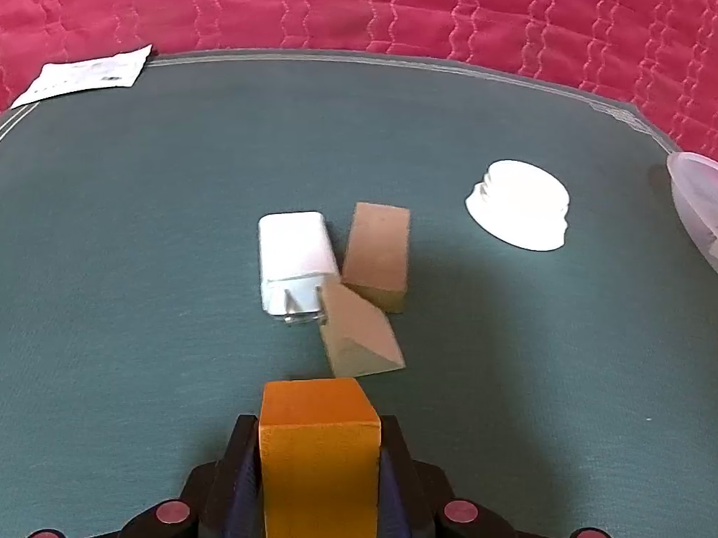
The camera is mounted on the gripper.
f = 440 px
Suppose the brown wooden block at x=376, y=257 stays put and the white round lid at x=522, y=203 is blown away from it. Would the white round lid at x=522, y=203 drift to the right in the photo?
Yes
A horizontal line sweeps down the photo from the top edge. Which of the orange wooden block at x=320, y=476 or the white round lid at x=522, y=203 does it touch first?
The white round lid
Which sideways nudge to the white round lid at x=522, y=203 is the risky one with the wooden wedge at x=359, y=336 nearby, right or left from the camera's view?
Left
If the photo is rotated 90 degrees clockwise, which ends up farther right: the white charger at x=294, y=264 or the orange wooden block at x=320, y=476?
The white charger
